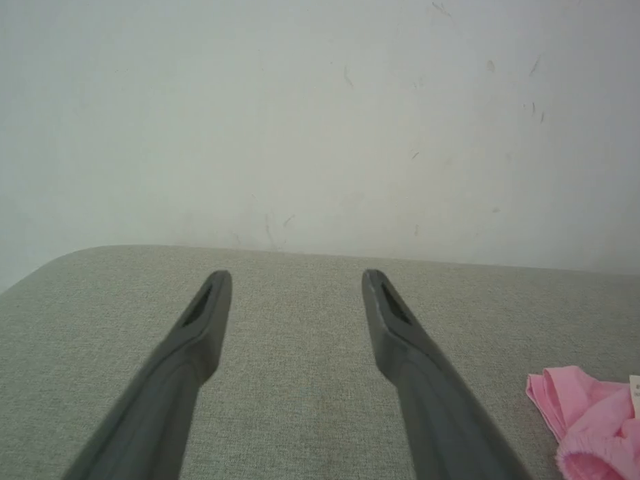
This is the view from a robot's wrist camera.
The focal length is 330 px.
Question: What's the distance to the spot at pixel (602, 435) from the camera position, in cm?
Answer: About 19.3 centimeters

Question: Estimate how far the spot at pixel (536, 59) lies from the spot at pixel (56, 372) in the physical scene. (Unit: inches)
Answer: About 26.0 inches

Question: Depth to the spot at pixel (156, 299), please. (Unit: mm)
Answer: About 345 millimeters

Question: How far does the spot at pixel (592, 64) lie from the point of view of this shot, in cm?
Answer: About 46.3 centimeters

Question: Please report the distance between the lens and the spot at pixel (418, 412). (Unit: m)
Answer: About 0.066 meters

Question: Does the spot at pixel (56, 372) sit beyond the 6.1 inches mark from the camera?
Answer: Yes

